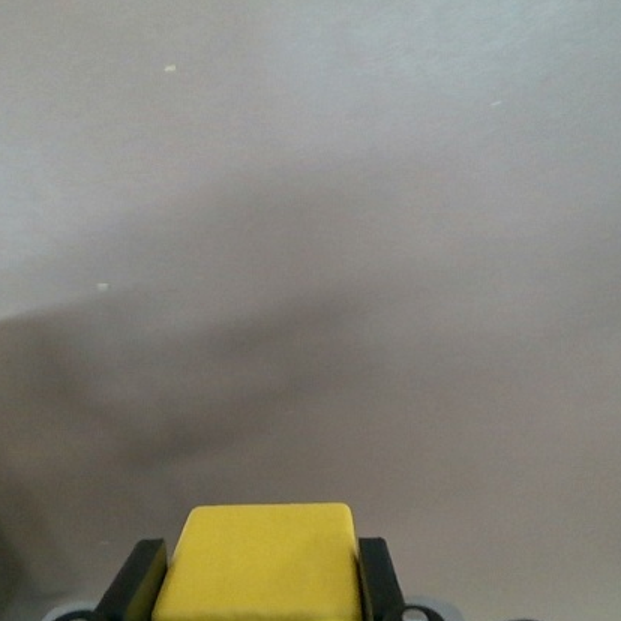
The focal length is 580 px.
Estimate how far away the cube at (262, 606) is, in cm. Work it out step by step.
True span ≈ 4.7 cm
Edges: (153, 606), (363, 606)
Span in the image = 363 - 153 = 210 px
Distance from the camera = focal length × true span / span in the image = 580 × 4.7 / 210 = 13.0 cm
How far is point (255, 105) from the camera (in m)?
0.360
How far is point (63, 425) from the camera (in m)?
0.469
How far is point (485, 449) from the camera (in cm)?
44.1
